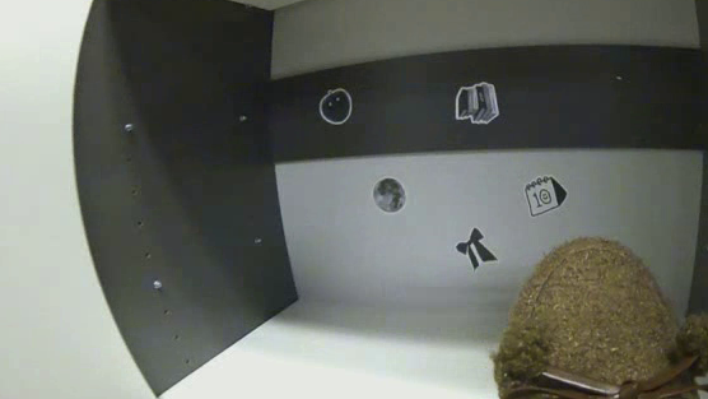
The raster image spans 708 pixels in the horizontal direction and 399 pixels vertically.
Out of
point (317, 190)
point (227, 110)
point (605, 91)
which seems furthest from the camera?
point (317, 190)

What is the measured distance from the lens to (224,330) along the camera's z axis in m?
0.428

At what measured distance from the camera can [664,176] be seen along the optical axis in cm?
31.1

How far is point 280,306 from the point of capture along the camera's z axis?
52.7cm

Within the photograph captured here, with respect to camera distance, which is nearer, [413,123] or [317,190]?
[413,123]

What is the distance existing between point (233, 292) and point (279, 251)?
0.338 ft

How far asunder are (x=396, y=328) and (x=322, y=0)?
1.505 ft

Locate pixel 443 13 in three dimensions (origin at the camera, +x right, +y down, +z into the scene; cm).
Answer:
(8.0, -23.3, 39.6)

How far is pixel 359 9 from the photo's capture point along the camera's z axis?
1.447 ft

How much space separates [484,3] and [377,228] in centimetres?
31.5

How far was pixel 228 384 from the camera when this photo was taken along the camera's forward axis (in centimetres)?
35.5

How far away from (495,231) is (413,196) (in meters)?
0.103

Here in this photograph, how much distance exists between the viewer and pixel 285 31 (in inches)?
19.36

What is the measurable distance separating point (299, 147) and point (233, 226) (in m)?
0.136

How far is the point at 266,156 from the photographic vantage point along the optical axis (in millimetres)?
517

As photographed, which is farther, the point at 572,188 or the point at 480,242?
the point at 480,242

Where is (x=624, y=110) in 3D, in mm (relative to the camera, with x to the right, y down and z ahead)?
(256, -108, 322)

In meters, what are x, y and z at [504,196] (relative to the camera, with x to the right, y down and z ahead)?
(0.157, -0.004, 0.399)

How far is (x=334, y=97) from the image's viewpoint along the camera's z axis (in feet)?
1.554

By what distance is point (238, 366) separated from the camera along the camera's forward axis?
15.32 inches

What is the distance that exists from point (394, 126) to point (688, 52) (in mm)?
331

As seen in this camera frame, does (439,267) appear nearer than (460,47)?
No

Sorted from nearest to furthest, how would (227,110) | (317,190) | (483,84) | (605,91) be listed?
1. (605,91)
2. (483,84)
3. (227,110)
4. (317,190)
